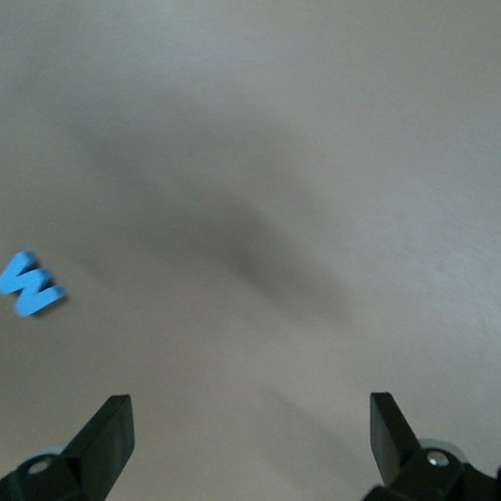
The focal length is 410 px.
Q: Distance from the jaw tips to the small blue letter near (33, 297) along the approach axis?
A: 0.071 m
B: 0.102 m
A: B
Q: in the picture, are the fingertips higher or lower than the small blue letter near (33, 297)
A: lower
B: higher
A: A
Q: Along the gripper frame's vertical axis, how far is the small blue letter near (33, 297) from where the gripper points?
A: 0.018 m up.
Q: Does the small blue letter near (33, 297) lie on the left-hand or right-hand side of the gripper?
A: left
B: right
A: A
